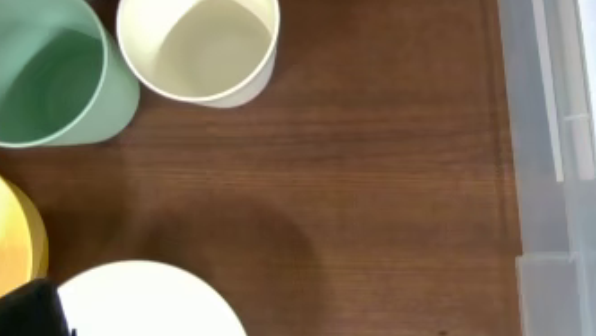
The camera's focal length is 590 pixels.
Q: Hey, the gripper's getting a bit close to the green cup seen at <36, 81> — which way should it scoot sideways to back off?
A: Right.
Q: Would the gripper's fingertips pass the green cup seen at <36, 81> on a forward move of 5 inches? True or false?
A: False.
